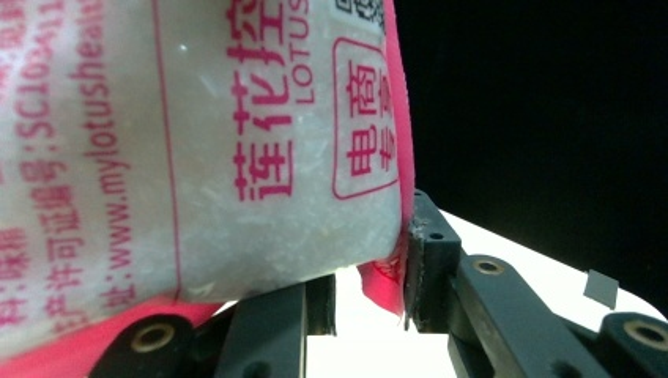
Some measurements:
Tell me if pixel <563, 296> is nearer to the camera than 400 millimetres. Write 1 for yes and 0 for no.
1
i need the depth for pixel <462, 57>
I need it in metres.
Approximately 0.394 metres.
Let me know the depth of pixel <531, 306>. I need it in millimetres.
Approximately 63 millimetres.
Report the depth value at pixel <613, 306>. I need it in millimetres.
Approximately 245 millimetres.
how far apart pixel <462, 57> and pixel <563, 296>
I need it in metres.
Approximately 0.274 metres.
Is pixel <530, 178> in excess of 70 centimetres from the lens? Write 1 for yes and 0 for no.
0
